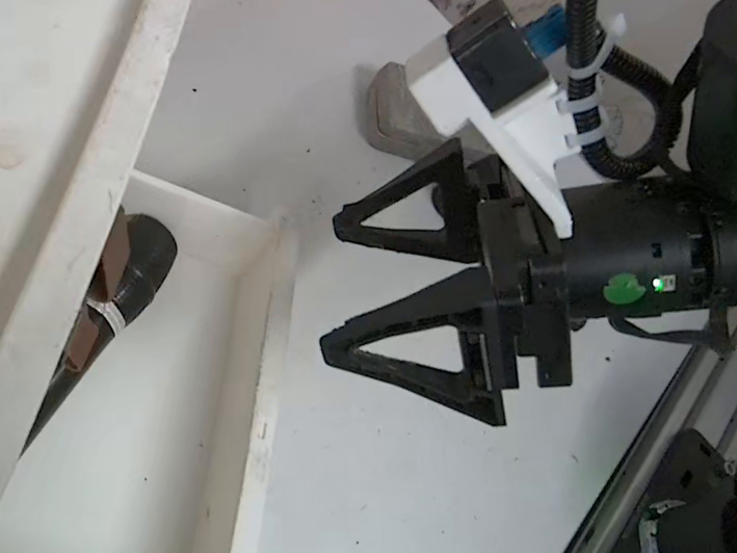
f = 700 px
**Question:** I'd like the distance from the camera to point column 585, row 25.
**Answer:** approx. 279 mm

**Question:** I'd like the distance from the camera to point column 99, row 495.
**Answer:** approx. 382 mm

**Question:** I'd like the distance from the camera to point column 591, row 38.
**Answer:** approx. 286 mm

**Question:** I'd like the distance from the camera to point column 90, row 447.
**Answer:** approx. 390 mm

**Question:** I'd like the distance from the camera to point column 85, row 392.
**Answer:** approx. 401 mm

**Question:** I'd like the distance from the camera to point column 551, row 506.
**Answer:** approx. 557 mm

